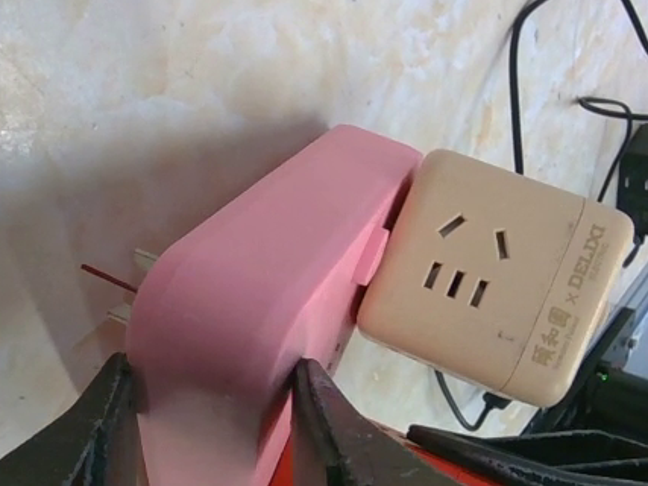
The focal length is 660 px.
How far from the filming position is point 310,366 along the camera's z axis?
5.25 inches

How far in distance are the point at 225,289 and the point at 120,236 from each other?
6.0 cm

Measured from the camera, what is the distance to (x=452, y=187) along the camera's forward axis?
186 millimetres

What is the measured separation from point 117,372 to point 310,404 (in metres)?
0.04

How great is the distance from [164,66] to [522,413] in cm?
42.6

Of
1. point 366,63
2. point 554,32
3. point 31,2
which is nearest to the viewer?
point 31,2

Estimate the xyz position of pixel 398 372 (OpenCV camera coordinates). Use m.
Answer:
(0.035, 0.064, 0.330)

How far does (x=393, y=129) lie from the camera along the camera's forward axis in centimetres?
26.9

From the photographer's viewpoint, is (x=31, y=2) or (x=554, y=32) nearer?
(x=31, y=2)

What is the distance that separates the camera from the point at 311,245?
5.67 inches

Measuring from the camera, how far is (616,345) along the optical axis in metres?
0.65

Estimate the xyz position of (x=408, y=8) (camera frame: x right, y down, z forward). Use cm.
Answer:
(3.0, -8.6, 25.7)

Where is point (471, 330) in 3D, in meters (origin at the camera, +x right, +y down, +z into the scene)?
(0.039, 0.024, 0.184)

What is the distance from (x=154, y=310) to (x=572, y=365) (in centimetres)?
11.5

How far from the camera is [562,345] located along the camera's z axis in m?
0.18

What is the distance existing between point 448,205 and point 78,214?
0.323 ft

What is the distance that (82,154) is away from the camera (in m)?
0.16

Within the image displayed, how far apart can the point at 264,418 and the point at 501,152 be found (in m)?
0.26

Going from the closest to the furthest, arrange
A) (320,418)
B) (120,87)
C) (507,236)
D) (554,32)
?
(320,418) < (120,87) < (507,236) < (554,32)

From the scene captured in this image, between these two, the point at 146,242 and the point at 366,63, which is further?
the point at 366,63

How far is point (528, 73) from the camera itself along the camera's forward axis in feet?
1.17

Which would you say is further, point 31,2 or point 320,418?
point 31,2

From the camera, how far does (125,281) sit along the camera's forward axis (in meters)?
0.18
